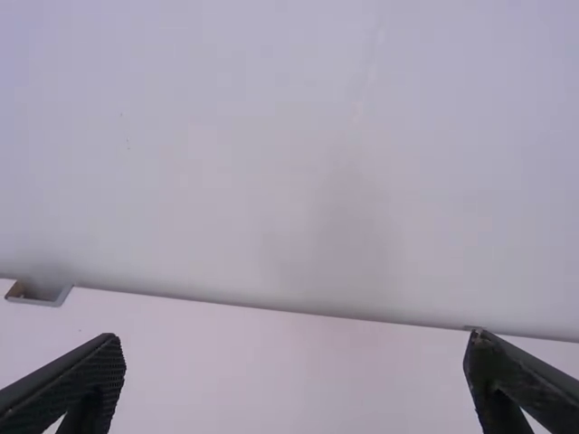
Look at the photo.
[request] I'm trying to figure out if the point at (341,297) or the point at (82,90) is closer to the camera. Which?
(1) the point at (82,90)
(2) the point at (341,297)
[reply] 1
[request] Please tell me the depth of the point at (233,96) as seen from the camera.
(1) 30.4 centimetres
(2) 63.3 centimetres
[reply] 1
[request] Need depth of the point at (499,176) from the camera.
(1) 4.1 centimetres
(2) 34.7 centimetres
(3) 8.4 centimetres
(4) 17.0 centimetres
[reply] 2
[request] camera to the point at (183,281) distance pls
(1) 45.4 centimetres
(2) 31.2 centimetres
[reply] 1
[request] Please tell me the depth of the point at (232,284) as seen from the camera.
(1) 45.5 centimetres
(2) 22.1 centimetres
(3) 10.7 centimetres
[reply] 1
